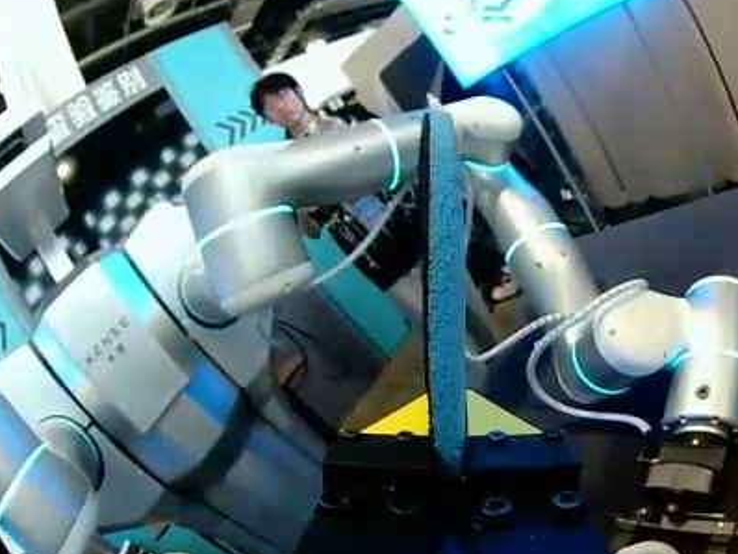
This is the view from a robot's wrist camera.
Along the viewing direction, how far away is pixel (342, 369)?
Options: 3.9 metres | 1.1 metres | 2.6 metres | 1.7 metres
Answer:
2.6 metres
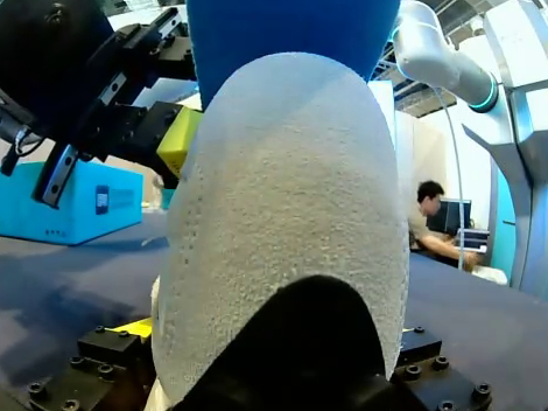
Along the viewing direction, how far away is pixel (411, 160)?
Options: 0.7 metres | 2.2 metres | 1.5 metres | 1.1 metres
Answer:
2.2 metres
